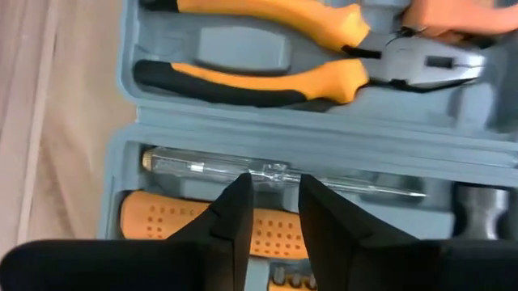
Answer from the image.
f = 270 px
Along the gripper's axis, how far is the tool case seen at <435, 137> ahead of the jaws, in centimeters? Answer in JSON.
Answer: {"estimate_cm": 1.8}
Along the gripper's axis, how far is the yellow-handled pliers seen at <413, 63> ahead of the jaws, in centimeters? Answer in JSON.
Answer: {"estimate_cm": 3.2}
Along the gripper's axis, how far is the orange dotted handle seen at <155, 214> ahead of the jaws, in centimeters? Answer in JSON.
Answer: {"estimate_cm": 1.2}
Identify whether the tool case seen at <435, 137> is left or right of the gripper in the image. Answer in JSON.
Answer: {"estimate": "right"}
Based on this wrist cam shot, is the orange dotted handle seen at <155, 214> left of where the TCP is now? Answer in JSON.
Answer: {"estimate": true}
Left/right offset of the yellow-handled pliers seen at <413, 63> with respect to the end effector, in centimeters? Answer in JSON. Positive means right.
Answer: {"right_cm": 6.2}
